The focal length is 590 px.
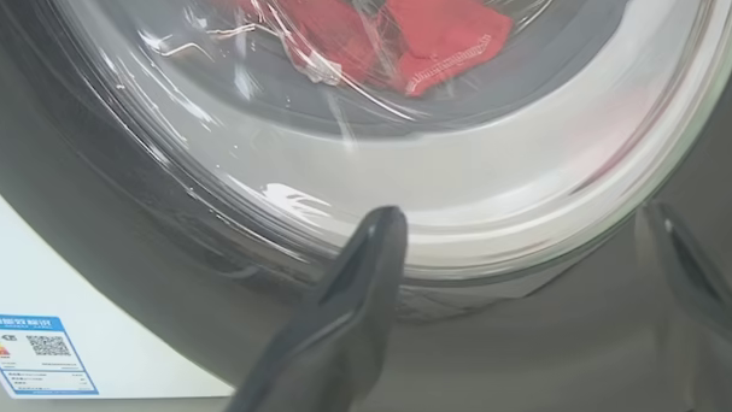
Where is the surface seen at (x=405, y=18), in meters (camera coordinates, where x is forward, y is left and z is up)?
(0.403, -0.026, 0.129)

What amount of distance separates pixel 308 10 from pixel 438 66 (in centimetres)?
9.4

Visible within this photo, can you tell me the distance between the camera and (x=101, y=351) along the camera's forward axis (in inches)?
21.18

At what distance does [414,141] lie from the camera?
402mm

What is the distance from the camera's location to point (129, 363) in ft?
1.793

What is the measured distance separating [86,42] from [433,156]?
0.201m

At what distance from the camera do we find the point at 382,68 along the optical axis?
1.331ft

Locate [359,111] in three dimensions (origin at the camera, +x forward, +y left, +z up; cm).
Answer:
(40.1, 0.4, 6.2)

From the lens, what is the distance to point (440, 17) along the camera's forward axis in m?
0.395

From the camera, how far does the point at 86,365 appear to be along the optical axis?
0.552m

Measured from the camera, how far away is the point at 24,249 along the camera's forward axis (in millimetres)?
460

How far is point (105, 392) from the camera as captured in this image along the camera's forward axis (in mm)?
579

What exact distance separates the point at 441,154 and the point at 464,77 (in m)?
0.055

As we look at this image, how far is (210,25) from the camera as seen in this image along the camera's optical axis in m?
0.383

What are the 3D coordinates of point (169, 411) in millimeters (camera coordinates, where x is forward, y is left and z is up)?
(591, 164, -176)
